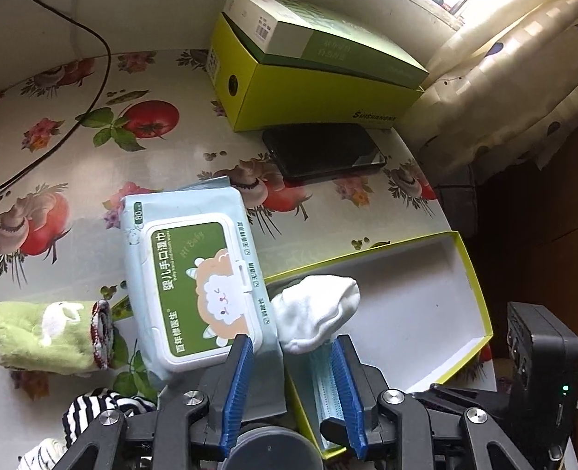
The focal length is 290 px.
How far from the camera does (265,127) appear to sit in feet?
1.07

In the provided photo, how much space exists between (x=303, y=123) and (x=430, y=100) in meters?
0.23

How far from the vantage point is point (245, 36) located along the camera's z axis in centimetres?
24.3

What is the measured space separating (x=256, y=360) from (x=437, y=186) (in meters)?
0.67

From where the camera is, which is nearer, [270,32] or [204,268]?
[204,268]

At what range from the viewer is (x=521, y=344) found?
0.375ft

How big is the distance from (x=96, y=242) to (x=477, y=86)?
53.8 centimetres

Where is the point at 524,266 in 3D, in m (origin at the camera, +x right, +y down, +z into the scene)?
(0.816, 0.076, 0.735)

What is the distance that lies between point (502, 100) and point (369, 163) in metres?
0.31

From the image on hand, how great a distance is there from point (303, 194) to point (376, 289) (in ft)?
0.42

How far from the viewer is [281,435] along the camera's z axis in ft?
0.47

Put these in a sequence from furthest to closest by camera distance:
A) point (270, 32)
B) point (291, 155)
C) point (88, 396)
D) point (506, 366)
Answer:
point (506, 366)
point (291, 155)
point (270, 32)
point (88, 396)

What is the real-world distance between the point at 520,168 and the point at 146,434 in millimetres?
1081

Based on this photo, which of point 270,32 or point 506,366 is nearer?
point 270,32

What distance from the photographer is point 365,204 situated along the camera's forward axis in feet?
1.11

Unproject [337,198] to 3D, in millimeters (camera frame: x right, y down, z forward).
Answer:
(56, -43, 324)

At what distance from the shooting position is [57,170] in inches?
8.56

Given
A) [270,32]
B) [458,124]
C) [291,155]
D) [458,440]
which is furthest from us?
[458,124]

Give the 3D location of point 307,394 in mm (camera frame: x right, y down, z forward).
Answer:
(14, 122, 195)

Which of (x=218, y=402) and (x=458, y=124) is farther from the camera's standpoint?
(x=458, y=124)

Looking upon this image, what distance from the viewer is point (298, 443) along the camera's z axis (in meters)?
0.15

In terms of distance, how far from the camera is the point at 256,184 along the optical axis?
292 millimetres

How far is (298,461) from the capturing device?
142mm
